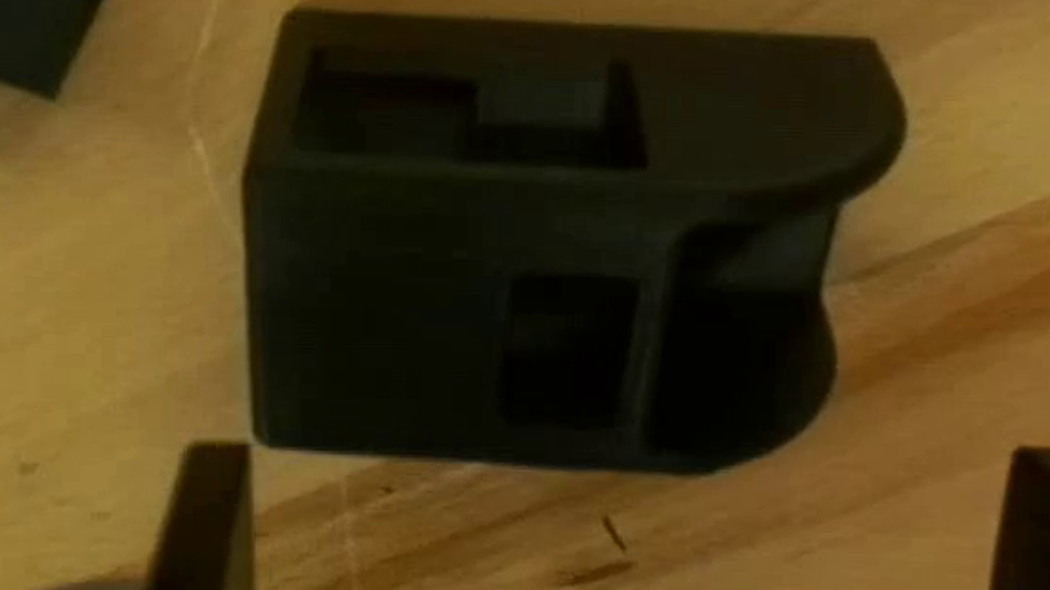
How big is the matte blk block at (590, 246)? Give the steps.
True span: about 7.2 cm
Edge pixels: (248, 228), (825, 259)
Apparent span = sqrt((825 - 248)^2 + (259 - 228)^2) = 578 px
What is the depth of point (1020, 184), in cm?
20.5
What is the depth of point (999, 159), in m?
0.202
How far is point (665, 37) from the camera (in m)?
0.189
